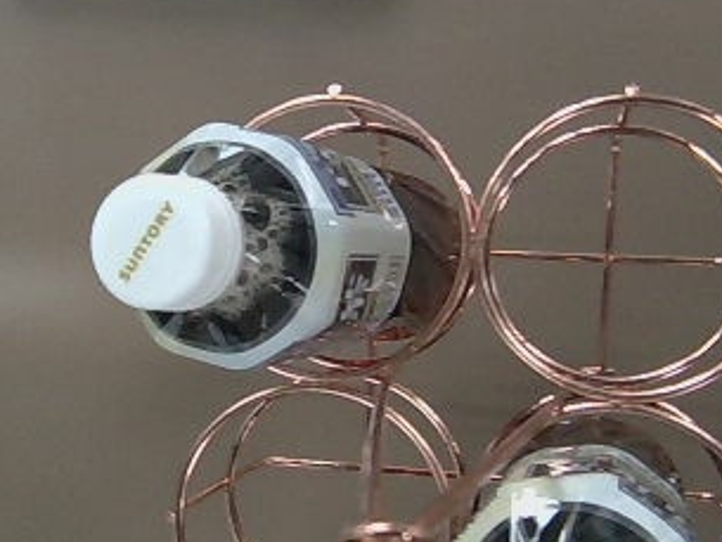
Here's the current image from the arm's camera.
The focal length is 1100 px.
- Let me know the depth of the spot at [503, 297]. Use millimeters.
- About 547mm
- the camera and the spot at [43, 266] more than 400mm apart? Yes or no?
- Yes
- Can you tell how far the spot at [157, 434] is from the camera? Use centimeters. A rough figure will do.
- About 56cm
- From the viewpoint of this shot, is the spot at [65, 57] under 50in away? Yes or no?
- Yes
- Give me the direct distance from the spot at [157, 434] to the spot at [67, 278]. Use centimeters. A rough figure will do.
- About 9cm
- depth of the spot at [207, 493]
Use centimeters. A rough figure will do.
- About 55cm
